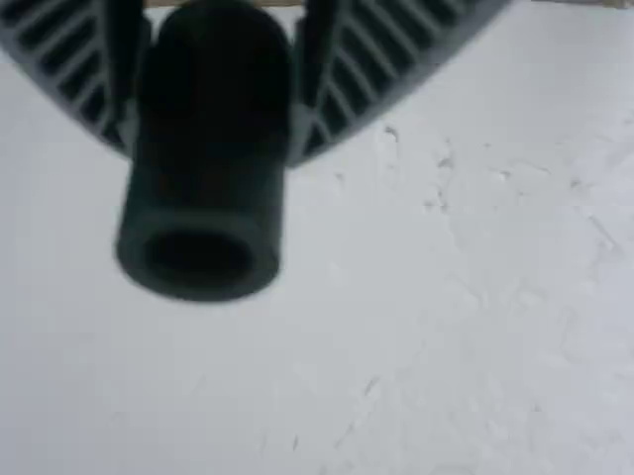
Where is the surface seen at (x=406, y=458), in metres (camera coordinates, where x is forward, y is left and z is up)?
(0.278, -0.059, -0.141)

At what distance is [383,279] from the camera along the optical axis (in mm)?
284

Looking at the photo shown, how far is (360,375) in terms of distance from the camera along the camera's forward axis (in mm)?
280

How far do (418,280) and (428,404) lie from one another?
0.251 ft

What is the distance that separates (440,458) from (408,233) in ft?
0.461

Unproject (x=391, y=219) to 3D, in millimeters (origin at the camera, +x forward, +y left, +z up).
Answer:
(286, -51, 7)

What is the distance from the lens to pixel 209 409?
0.278 meters

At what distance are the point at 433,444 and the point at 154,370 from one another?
7.03 inches

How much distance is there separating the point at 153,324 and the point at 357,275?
13.1 centimetres

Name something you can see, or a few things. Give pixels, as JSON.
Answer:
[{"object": "black sleeve", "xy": [202, 198]}]

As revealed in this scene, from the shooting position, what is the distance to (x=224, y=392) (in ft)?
0.914

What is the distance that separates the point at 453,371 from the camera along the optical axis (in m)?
0.282

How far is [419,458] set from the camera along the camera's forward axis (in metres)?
0.278

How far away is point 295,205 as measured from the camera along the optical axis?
0.287 metres

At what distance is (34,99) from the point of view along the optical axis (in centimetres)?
29.0
